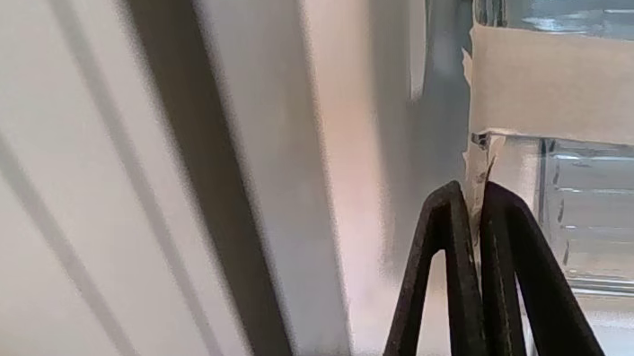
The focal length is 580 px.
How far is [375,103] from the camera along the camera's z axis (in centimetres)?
16.4

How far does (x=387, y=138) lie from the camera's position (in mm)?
176

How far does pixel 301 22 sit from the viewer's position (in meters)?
0.148

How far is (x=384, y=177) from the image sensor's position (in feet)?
0.596
